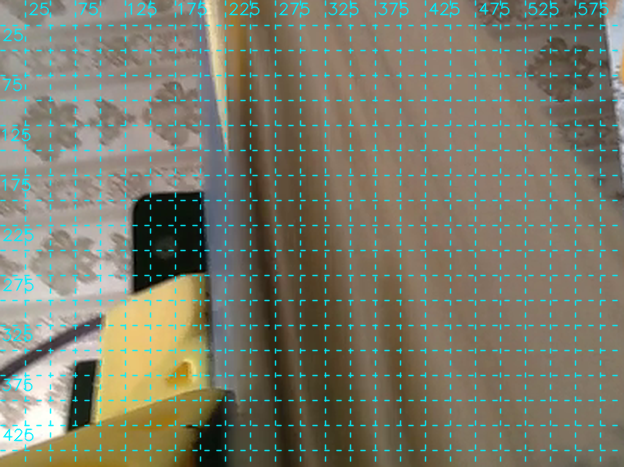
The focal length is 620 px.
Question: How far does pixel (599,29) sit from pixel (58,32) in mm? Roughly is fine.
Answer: 566 millimeters.

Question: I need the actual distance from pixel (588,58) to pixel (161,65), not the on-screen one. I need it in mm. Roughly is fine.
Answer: 447 millimeters.

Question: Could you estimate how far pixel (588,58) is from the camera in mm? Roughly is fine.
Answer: 610 millimeters.

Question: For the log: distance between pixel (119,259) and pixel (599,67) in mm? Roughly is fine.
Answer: 541 millimeters.

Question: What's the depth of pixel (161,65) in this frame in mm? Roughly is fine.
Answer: 645 millimeters.

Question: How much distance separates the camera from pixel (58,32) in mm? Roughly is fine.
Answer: 648 millimeters.

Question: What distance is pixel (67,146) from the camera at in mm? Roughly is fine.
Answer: 658 millimeters.

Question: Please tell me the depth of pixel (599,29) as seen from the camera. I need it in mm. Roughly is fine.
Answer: 606 millimeters.

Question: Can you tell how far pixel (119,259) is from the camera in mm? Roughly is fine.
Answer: 666 millimeters.

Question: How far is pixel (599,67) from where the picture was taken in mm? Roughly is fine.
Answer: 609 millimeters.

